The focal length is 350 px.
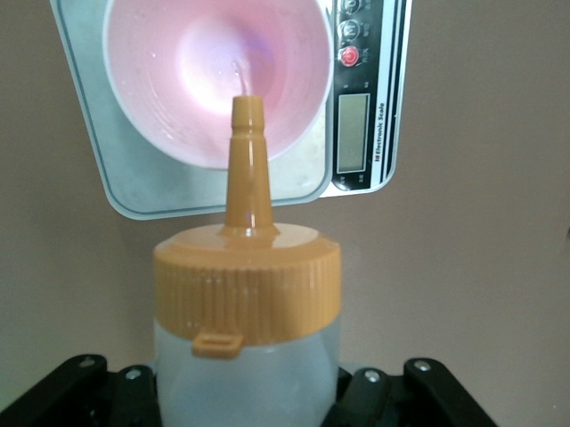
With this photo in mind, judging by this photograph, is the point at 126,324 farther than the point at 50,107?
Yes

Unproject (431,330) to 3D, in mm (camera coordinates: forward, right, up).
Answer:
(364, 153, -123)

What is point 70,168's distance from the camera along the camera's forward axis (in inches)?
9.36

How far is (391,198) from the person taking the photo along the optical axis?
289mm

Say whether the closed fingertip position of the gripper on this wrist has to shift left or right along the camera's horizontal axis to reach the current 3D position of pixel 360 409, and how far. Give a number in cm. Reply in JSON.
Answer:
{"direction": "right", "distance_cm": 3.1}

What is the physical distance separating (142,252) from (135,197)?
71mm

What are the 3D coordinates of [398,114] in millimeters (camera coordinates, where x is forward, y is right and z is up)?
(239, 77, 70)

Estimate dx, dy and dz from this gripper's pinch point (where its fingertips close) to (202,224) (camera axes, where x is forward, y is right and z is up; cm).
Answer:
(10.9, -5.6, 5.2)

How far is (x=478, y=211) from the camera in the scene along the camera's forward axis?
308 mm

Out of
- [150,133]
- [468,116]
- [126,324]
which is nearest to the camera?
[150,133]

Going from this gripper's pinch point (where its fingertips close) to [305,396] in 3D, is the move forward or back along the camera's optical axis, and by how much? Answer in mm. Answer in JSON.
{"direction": "back", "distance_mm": 72}

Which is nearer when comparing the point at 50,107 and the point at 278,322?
the point at 278,322

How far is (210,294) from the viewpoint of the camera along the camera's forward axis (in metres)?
0.075

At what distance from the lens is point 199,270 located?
7.7 cm

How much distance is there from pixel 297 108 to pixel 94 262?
21.9cm

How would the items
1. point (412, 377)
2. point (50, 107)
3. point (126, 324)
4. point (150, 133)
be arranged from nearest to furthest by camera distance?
point (412, 377) → point (150, 133) → point (50, 107) → point (126, 324)

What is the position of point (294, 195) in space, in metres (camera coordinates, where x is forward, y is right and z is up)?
(0.237, 0.005, 0.014)

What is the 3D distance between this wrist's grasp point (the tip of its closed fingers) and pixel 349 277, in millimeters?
167

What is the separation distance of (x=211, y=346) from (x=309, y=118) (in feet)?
0.296

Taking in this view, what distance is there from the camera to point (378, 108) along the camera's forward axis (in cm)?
23.5

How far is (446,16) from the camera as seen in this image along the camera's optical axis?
235mm

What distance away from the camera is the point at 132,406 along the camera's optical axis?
0.291ft

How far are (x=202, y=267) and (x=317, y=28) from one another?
0.310 ft

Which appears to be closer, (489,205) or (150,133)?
(150,133)

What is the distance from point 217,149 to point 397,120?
15.0 centimetres

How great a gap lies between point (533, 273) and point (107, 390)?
39.7 centimetres

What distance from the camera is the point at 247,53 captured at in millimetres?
185
